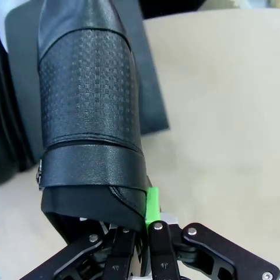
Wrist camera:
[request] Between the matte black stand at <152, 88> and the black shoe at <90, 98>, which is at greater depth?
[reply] matte black stand
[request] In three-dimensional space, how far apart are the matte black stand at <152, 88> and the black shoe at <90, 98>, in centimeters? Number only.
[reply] 18.3
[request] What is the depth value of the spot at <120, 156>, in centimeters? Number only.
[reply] 11.2
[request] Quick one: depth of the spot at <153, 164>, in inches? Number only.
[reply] 14.0
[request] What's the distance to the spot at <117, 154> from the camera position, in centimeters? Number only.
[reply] 11.2
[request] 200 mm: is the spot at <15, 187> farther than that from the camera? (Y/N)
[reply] Y
